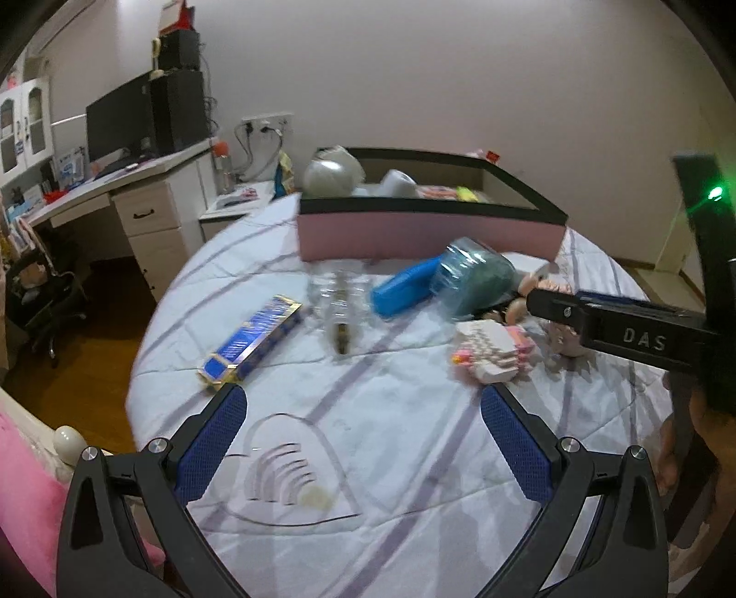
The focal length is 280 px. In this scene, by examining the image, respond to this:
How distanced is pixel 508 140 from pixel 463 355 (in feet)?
5.097

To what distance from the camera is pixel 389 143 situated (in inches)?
47.84

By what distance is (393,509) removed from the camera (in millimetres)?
100

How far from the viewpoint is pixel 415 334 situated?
183 mm

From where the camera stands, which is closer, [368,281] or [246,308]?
[246,308]

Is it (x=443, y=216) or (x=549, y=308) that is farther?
(x=443, y=216)

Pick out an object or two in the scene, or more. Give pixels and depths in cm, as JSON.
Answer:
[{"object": "desk", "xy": [138, 203], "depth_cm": 76.1}, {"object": "pink box", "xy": [428, 237], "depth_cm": 24.4}]

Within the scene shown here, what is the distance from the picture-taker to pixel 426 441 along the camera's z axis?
4.99 inches

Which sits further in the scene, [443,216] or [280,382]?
[443,216]

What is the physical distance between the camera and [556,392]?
14.4 cm

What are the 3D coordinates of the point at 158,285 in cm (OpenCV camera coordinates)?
(-89.6, -7.5, 101.9)

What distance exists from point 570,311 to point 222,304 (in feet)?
0.765

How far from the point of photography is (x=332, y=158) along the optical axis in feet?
0.791

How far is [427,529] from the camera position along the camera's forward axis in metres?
0.092

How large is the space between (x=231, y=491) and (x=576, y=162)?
2.044 metres

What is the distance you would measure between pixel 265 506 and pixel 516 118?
1701 millimetres

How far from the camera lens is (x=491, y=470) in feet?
0.366

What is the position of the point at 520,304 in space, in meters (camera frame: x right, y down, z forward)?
(0.112, 0.001, 0.177)
